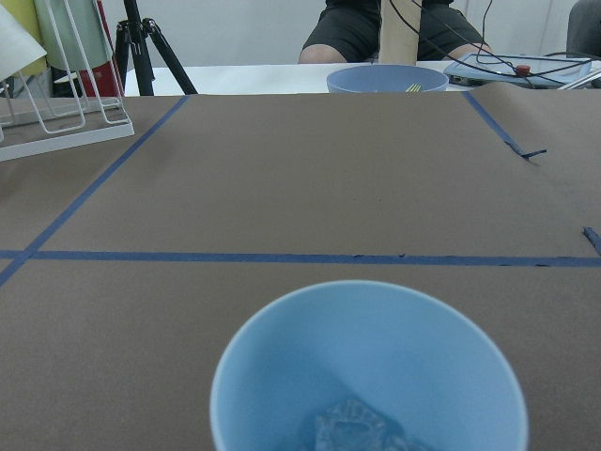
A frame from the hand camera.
**Question:** Is the cup at (367, 367) less than 20 inches away from where the picture was taken? (Y/N)
**Answer:** Y.

**Question:** Compare the depth of the surface at (579, 131) and the surface at (436, 307); which is closer to the camera?
**Answer:** surface at (436, 307)

**Question:** Compute the depth of the surface at (308, 114) in camera coordinates. (in inches) A rough figure will do. Just the number.
**Answer:** 22

**Question:** The surface at (283, 101) is less than 50 inches from camera, true? (Y/N)
**Answer:** Y.

**Question:** Can you tell how far the surface at (434, 80) is from the camera (inches)? A rough figure will do. Just the number.
**Answer:** 29

